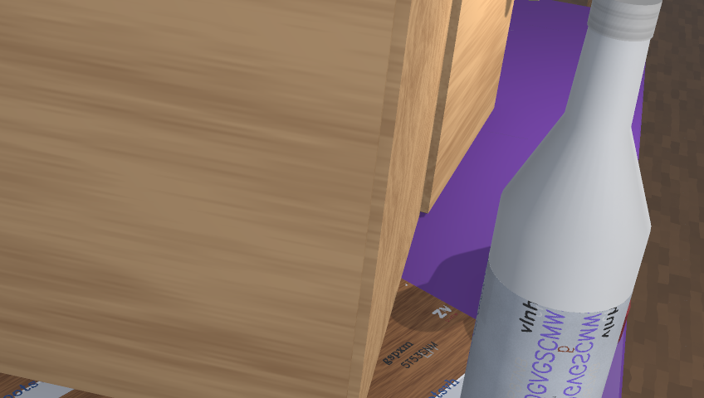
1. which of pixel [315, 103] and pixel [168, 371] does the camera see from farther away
Pixel [168, 371].
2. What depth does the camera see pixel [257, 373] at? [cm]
Approx. 59.4 cm.
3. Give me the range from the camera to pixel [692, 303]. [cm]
Approx. 215.2 cm.
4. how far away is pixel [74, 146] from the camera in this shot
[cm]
Approx. 54.1 cm.
